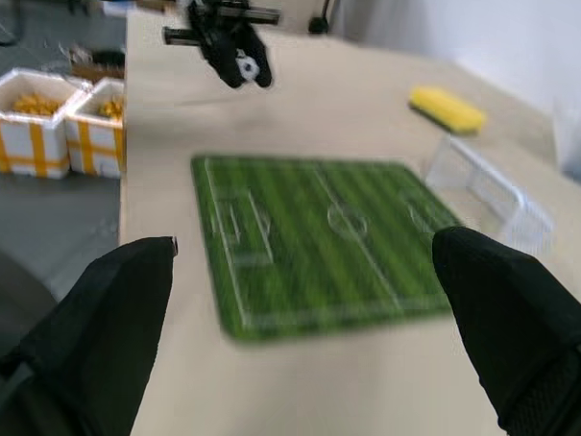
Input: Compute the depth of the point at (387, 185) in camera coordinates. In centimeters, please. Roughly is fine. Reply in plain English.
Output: The z-distance from the camera to the point at (387, 185) is 37 centimeters.
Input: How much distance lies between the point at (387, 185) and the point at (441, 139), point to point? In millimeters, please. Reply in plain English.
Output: The distance separating the point at (387, 185) and the point at (441, 139) is roughly 193 millimeters.
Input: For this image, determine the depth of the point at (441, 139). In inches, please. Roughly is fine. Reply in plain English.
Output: The distance between the lens and the point at (441, 139) is 20 inches.
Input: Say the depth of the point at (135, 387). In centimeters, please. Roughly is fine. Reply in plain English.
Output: The point at (135, 387) appears at a camera distance of 7 centimeters.
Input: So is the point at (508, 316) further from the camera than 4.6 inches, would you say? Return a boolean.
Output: false
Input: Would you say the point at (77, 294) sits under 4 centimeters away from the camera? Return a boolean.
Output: false
